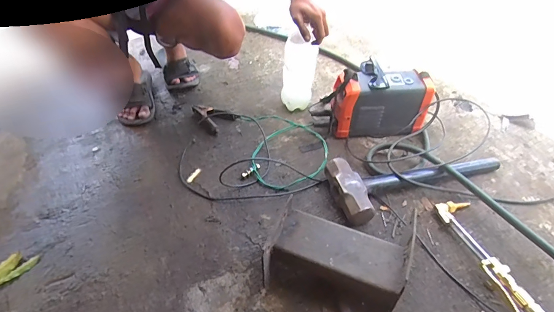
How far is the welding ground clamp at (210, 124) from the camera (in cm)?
102.8
